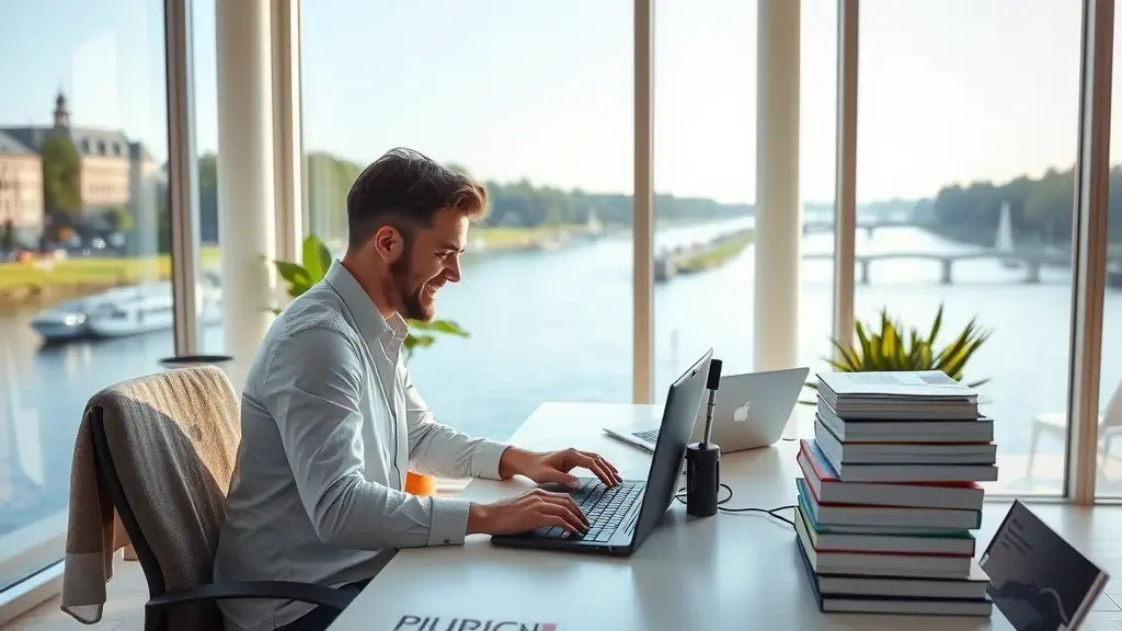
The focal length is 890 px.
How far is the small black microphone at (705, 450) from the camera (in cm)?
167.9
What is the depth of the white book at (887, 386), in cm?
130.9
